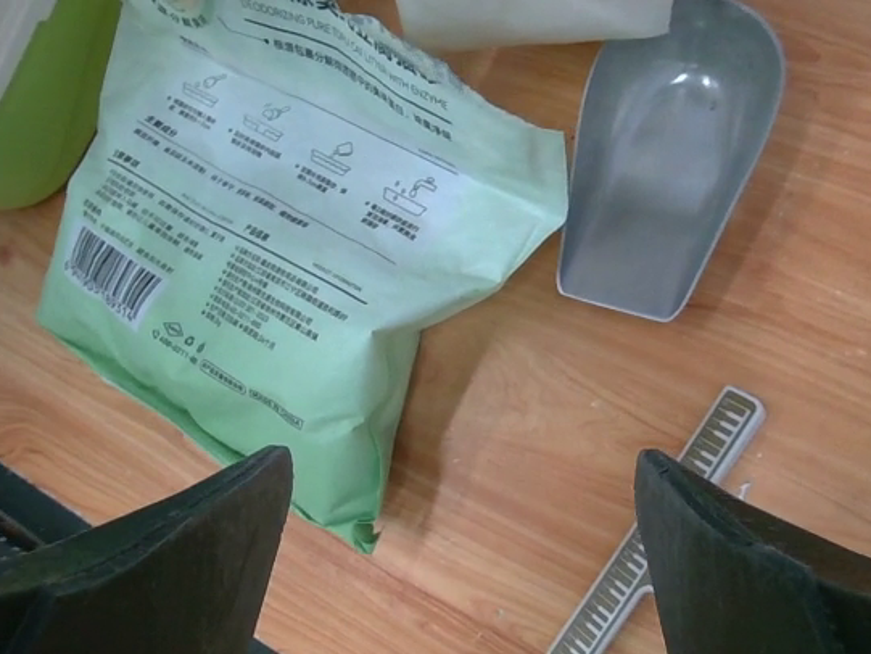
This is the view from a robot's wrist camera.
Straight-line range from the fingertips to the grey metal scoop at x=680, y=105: 23.1 cm.
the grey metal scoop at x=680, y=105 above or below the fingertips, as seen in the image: Above.
